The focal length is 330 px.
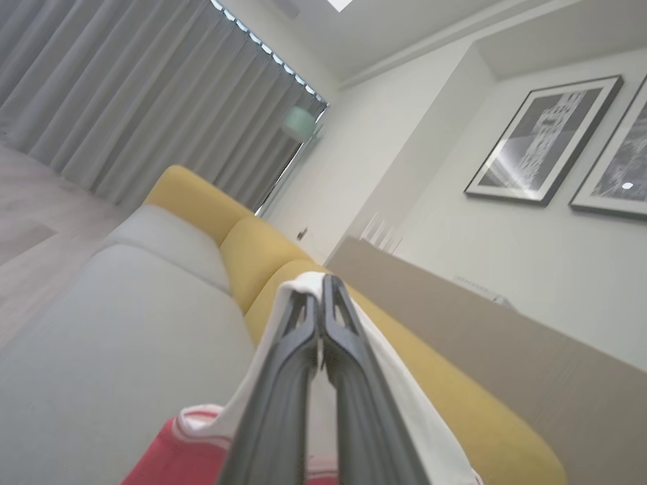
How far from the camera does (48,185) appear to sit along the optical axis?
2309 millimetres

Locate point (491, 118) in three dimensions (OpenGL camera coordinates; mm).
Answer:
(901, 663, -1792)

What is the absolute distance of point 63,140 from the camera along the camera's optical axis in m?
2.761

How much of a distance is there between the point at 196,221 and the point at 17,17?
2200 millimetres

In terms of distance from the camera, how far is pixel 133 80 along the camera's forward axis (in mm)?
2881

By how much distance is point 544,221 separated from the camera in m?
1.223

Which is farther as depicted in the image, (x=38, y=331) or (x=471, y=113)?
(x=471, y=113)

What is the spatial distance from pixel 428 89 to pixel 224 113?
6.773ft

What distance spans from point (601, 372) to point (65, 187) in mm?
3325

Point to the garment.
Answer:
(408, 417)

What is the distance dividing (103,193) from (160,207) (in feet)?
3.804

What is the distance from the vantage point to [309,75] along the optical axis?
11.407ft

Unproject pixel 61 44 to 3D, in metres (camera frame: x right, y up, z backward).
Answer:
(-2.156, 1.642, -2.627)

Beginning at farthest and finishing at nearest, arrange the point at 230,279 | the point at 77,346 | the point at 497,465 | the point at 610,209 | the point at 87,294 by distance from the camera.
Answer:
the point at 230,279 > the point at 610,209 > the point at 87,294 > the point at 77,346 > the point at 497,465

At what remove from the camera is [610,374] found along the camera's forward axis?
0.644 metres

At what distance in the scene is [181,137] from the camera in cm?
312.5

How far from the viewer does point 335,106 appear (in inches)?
134.31

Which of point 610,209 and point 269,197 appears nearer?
point 610,209
